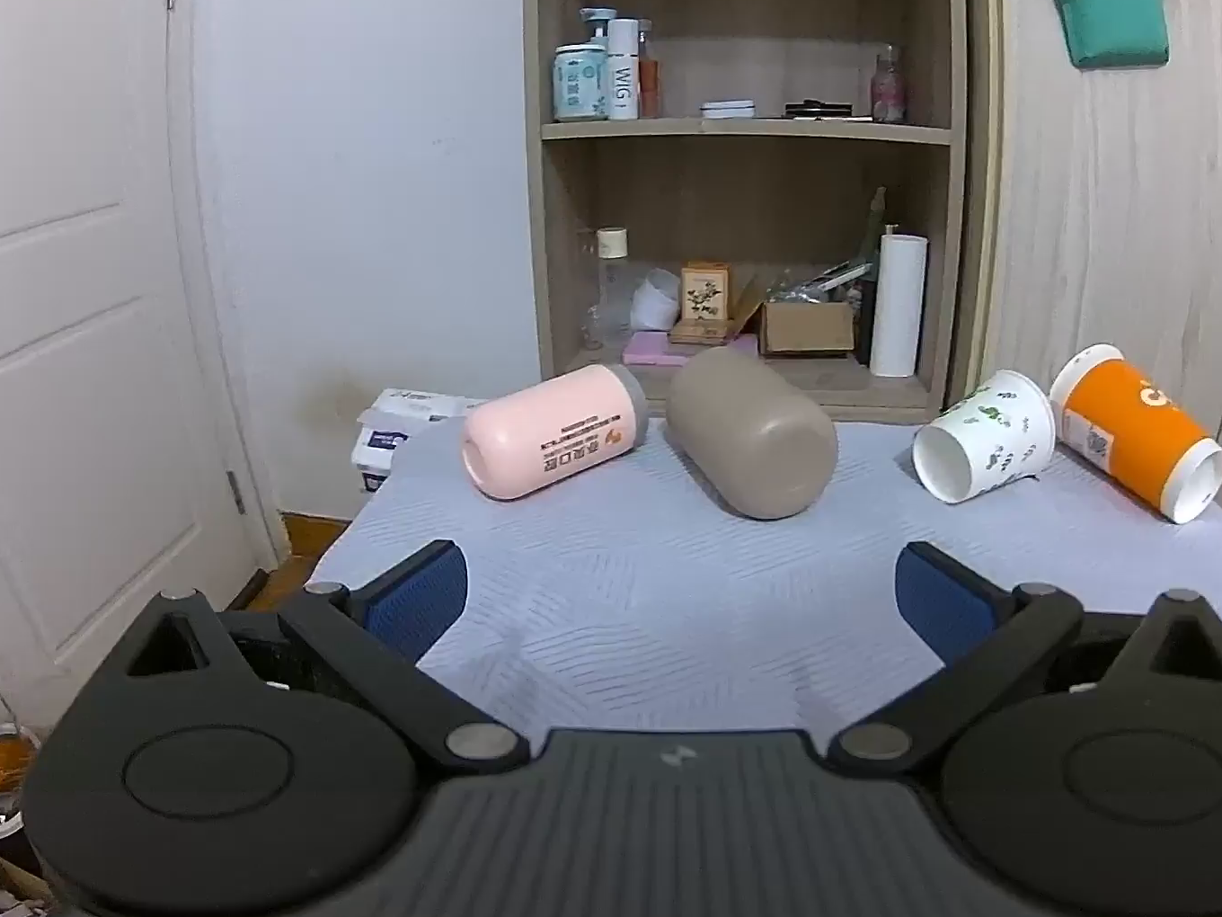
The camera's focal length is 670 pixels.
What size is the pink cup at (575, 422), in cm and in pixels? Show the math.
Actual size ≈ 12.1 cm
Opposite edges: (465, 464), (644, 397)
Size in pixels = √((644 - 465)² + (464 - 397)²) = 191 px
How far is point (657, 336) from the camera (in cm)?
91.9
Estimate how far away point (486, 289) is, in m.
1.150
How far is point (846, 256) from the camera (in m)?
0.974
